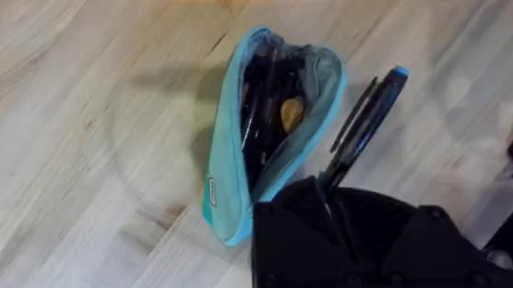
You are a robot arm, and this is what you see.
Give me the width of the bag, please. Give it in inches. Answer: 3.9in.
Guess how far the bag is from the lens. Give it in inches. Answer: 13.3in.
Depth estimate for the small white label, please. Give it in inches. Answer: 14.7in.
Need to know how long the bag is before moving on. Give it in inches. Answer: 8.9in.
